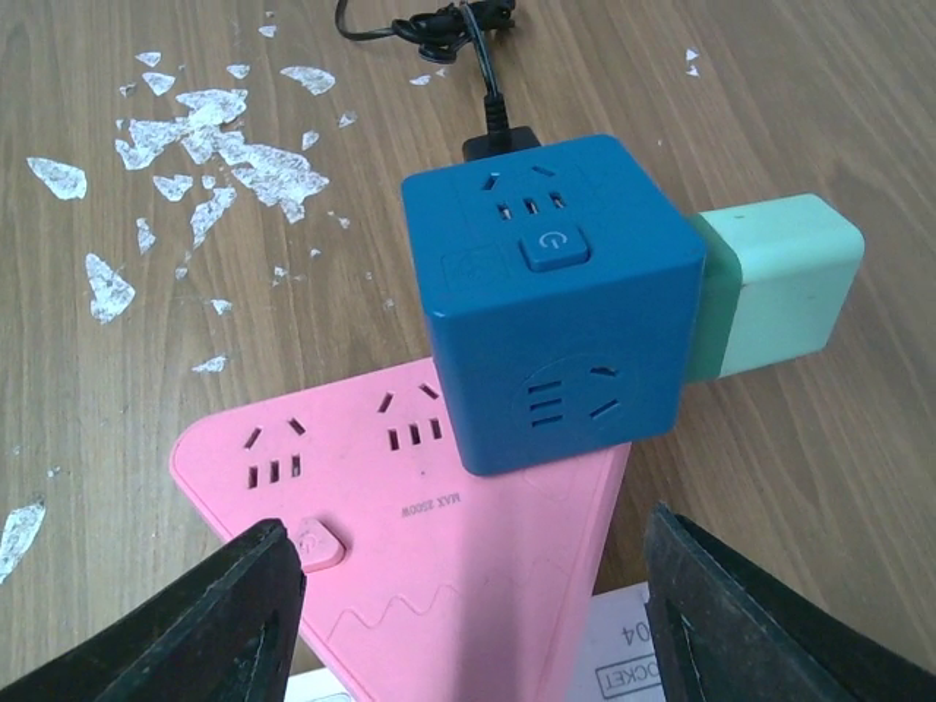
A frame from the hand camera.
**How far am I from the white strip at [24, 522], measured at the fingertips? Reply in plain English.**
19.2 cm from the fingertips.

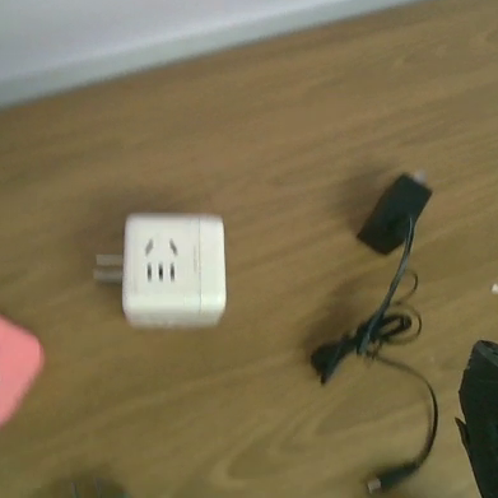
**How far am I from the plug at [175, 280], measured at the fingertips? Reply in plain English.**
18.4 cm from the fingertips.

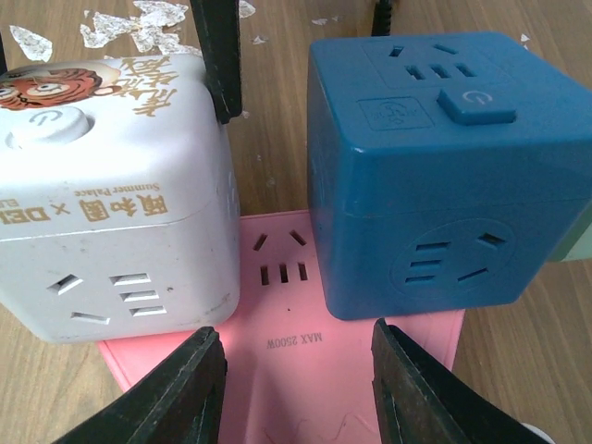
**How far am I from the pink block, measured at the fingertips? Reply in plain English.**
0.8 cm from the fingertips.

